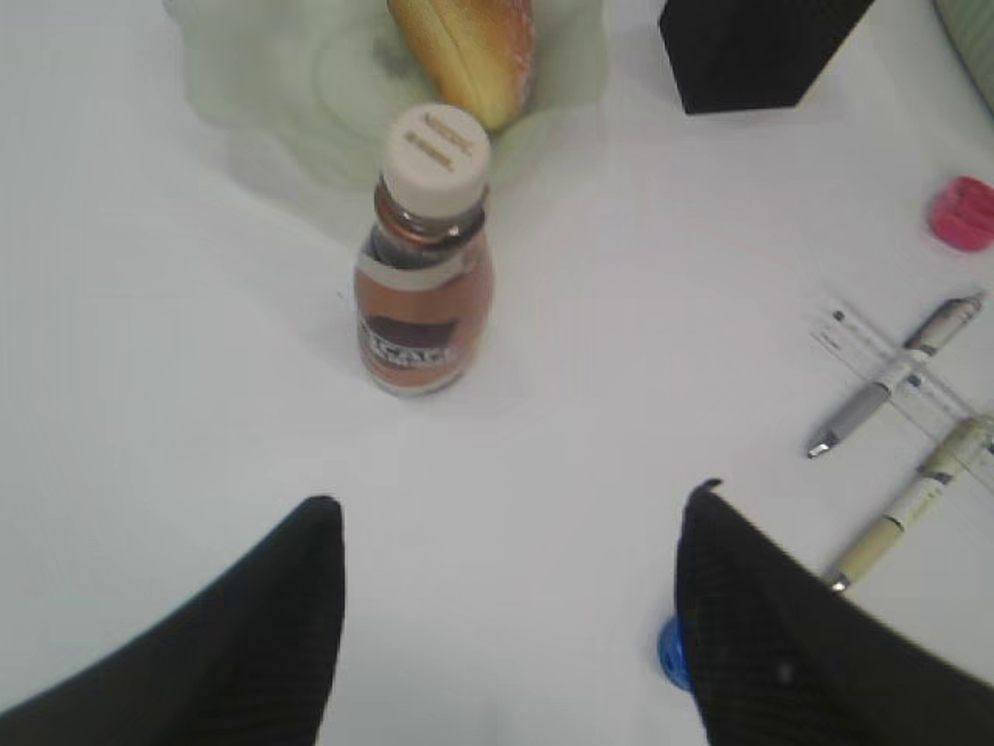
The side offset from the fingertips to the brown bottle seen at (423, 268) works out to 3 centimeters left.
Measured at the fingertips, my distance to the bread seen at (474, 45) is 32 centimeters.
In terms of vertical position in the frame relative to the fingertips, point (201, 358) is further up.
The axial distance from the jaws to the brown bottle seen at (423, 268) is 15 centimeters.
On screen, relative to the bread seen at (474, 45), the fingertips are lower.
